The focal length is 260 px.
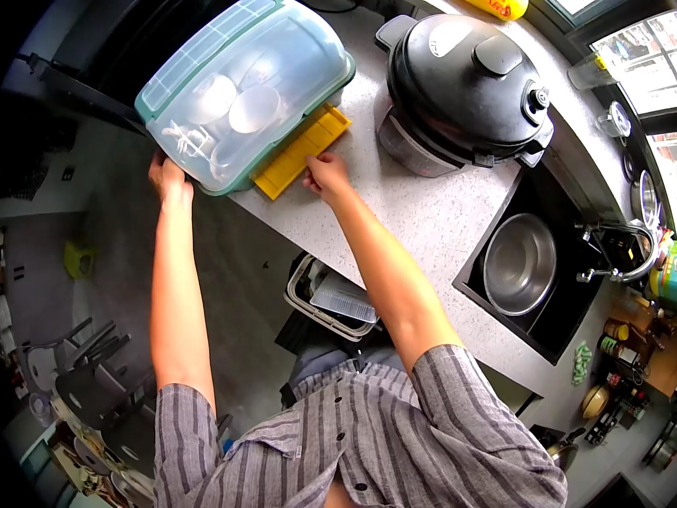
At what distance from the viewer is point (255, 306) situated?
1321mm

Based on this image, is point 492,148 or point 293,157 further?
point 293,157

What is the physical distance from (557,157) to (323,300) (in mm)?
750

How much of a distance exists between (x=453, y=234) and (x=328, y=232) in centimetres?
28.6

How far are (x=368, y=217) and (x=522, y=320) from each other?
825 millimetres

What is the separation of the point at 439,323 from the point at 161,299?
36.6 cm

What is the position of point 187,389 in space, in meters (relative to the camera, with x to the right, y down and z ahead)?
(-0.191, 0.165, 0.251)

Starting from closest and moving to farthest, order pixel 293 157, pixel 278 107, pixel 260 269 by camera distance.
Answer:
pixel 278 107 < pixel 293 157 < pixel 260 269

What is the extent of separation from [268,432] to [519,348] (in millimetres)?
728

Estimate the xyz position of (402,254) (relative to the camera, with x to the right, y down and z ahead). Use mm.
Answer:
(86, 1, 349)

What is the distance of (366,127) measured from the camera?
0.533m

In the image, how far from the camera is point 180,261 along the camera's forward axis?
0.323 m

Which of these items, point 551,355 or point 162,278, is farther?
point 551,355

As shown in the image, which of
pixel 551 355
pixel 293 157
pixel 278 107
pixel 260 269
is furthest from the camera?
pixel 260 269

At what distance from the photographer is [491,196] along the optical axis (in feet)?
1.796

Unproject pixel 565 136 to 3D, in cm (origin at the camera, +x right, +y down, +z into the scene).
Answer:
(52.0, -28.2, 38.7)

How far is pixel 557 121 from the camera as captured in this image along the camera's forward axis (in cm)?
36.9

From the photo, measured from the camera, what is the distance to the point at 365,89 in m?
0.519

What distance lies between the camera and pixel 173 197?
1.119ft

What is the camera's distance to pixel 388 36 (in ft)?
0.987

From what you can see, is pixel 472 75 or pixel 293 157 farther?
pixel 293 157

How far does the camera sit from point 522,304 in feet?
2.327

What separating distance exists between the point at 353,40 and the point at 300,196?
42.1 cm
